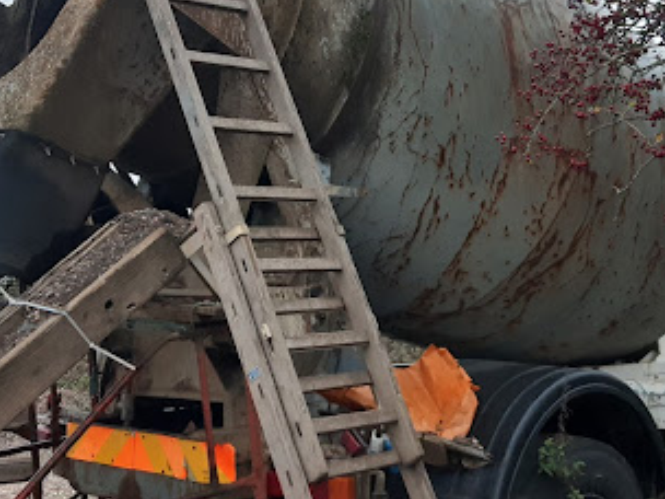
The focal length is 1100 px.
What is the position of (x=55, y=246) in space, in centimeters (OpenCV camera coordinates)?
(-98, -1, 390)

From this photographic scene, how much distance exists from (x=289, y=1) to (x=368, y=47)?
331mm

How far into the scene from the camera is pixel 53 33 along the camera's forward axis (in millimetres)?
3655

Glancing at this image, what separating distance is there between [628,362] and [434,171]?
1862mm

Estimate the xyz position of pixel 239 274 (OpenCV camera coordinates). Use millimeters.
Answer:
(-279, 74, 3310)

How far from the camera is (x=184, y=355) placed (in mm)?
4026

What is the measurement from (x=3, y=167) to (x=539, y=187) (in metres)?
2.01

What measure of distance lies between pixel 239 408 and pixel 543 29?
197 cm

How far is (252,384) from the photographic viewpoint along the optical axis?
327 cm

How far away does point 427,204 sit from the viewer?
4085mm

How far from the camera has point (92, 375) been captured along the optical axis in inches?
173

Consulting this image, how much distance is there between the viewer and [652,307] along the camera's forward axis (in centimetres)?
505

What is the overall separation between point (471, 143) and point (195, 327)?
1.24m

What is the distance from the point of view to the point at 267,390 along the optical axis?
3227 mm

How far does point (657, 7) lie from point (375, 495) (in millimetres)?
1950

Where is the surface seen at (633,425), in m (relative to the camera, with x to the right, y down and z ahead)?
(1.22, 0.71, 4.54)

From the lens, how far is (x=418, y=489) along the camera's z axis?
3.54 meters

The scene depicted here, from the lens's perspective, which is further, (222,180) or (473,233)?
(473,233)

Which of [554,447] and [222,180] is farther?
[554,447]

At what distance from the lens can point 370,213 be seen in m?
4.05
